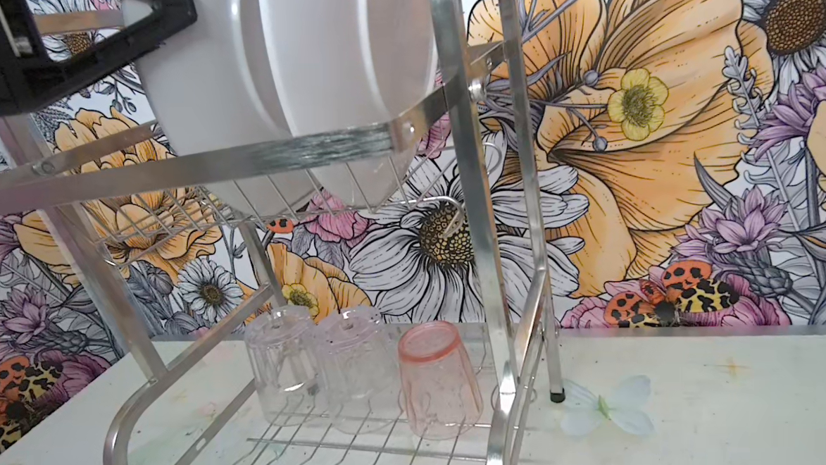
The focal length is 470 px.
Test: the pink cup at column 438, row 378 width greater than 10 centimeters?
no
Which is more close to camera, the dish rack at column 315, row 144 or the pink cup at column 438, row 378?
The dish rack, by the look of it.
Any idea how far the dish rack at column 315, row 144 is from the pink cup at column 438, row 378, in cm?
It comes to 25.4 centimeters.
